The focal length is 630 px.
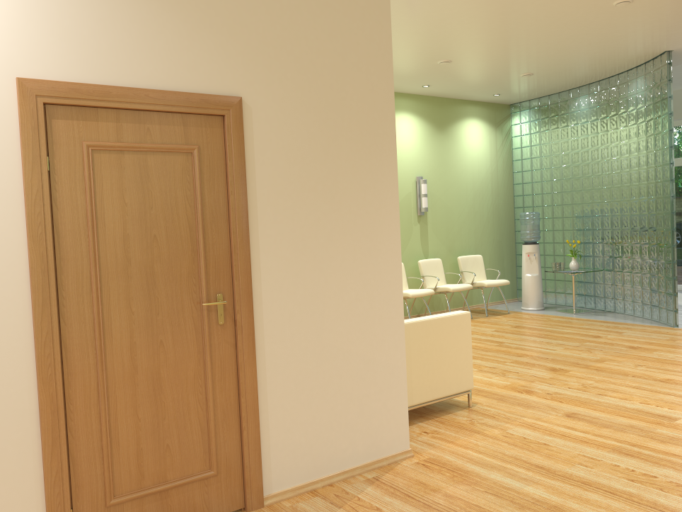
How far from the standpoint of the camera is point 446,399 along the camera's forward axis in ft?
15.4

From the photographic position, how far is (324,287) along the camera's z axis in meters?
3.50

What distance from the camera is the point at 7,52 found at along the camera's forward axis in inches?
101

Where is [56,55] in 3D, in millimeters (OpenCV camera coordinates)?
(-1219, -857, 2677)

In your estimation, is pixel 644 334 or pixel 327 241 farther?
pixel 644 334

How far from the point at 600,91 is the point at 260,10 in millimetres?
7231

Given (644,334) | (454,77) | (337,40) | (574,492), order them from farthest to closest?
(454,77), (644,334), (337,40), (574,492)

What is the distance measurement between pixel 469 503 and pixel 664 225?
5953mm

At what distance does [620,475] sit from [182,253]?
2645mm

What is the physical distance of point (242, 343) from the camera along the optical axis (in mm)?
3194

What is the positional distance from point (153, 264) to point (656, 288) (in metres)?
7.18

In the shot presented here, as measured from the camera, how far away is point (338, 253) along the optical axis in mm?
3559

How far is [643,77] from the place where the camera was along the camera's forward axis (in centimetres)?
817

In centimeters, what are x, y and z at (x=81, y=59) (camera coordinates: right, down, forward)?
(-114, -86, 274)

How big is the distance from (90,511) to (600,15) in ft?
19.6

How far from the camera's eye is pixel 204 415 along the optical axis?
310 cm

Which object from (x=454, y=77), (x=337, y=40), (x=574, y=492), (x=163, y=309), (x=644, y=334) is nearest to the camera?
(x=163, y=309)

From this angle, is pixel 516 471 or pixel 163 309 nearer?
pixel 163 309

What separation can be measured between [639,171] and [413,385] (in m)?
5.61

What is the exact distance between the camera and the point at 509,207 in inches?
420

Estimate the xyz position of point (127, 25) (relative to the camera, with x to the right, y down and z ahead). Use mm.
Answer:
(-973, -1049, 2852)

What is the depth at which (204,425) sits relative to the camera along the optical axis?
311 centimetres

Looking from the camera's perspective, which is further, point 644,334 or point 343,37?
point 644,334
